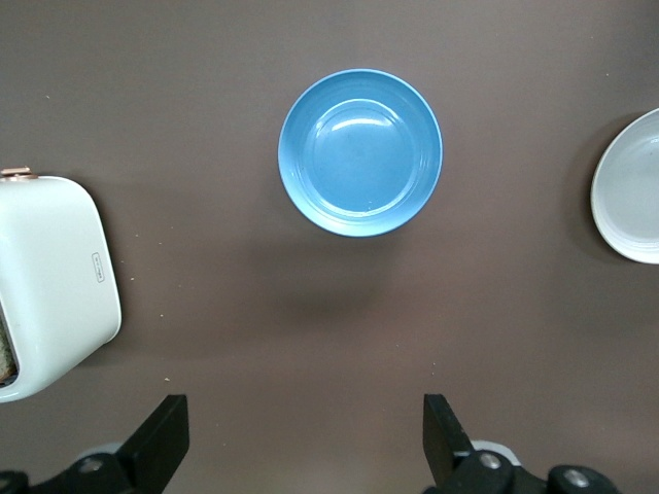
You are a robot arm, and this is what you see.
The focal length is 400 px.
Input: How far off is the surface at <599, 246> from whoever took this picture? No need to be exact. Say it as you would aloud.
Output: Twenty-one inches
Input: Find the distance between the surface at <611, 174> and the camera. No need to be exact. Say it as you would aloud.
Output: Twenty inches
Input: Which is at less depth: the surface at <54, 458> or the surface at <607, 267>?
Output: The surface at <607, 267>
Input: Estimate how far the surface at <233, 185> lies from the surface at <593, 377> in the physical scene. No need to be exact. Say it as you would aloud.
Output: Twenty-three inches
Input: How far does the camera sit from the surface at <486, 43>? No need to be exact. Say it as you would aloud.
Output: Nineteen inches
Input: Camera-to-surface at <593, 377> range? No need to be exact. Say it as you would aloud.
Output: Twenty-three inches
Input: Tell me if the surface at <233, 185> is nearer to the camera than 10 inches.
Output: Nope
